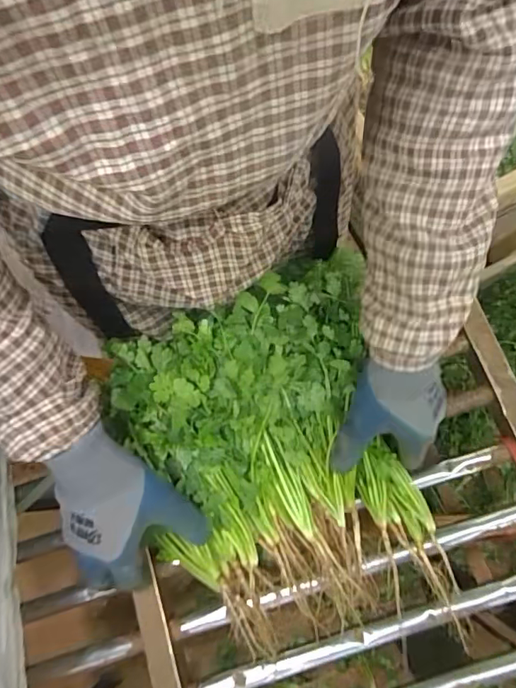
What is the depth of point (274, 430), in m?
0.44
